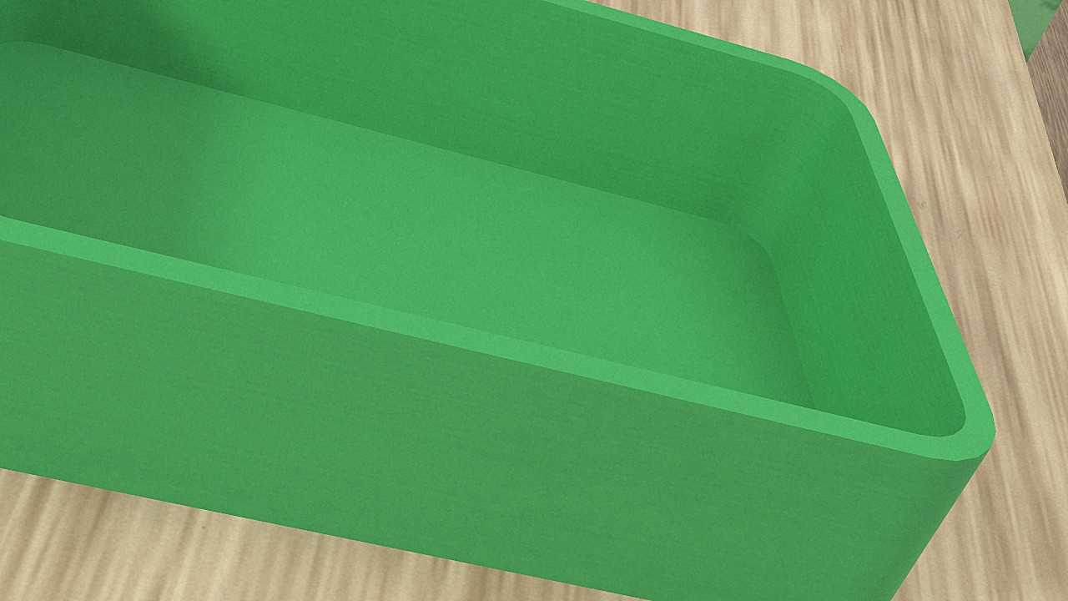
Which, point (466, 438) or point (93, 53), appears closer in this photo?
point (466, 438)

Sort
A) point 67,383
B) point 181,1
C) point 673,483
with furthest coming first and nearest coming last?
1. point 181,1
2. point 673,483
3. point 67,383

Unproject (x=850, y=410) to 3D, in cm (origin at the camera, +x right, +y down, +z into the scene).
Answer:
(6.2, 2.2, 38.5)

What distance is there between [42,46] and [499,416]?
15.1cm

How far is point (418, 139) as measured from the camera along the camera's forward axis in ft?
1.402

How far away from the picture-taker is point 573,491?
0.324 m

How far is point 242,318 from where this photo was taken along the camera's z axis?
297mm

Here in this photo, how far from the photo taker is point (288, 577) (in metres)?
0.315

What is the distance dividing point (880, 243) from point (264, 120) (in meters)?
0.131

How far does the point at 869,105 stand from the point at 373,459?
257mm

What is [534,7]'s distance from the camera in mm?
410

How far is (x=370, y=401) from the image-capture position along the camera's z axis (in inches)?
12.17

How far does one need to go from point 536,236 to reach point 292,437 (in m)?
0.115

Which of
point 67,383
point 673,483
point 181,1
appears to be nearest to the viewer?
point 67,383

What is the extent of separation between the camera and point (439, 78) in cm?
41.8

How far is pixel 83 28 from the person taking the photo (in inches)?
15.93

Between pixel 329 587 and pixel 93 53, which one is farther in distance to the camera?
pixel 93 53

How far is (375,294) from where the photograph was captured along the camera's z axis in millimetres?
378

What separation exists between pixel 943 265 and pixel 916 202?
0.027m

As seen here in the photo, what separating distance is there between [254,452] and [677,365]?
0.364 ft

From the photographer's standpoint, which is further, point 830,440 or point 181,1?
point 181,1

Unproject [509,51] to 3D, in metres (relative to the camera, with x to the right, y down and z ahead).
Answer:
(-0.005, -0.053, 0.416)

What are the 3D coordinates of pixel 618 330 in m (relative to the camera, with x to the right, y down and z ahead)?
(0.017, 0.006, 0.398)
